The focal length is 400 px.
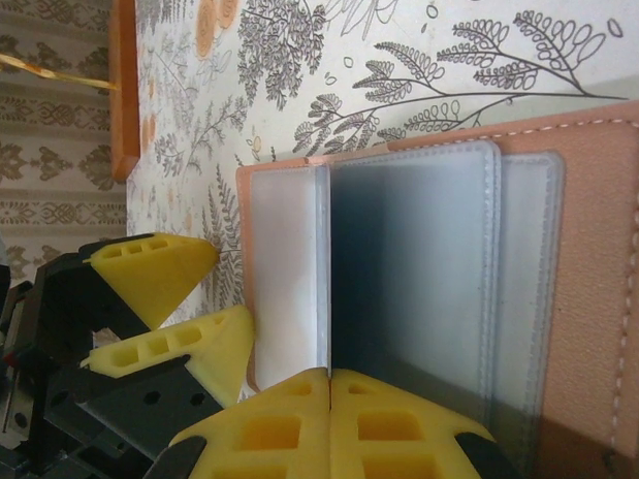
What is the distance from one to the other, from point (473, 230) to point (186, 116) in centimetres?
25.9

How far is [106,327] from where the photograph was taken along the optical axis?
226 millimetres

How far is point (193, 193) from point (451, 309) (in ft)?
0.751

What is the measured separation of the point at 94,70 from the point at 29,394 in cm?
57.1

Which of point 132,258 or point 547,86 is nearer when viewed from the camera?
point 547,86

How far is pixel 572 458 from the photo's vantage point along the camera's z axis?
70mm

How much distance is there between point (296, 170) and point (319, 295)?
4.2 centimetres

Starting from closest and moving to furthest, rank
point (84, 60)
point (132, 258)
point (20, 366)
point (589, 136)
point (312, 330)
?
point (589, 136) → point (312, 330) → point (20, 366) → point (132, 258) → point (84, 60)

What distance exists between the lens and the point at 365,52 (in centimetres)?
12.0

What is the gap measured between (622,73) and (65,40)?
27.27 inches

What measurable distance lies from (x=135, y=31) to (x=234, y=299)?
406 millimetres

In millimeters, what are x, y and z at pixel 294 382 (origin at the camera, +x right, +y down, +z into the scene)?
(-5, 29, 83)

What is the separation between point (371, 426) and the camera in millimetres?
72

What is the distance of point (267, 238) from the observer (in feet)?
0.522

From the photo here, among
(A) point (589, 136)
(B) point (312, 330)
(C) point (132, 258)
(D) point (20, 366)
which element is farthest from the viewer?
(C) point (132, 258)

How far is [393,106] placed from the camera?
0.111m

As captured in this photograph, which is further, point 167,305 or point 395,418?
point 167,305

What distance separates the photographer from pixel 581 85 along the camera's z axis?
7.0 cm

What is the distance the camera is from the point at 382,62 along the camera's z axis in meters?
0.114

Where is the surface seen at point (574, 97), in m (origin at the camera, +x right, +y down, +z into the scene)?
(0.046, -0.026, 0.071)

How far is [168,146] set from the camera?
0.339 m

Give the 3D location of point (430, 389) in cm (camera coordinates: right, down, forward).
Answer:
(2.6, 3.5, 9.4)

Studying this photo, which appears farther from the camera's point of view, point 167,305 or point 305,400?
point 167,305
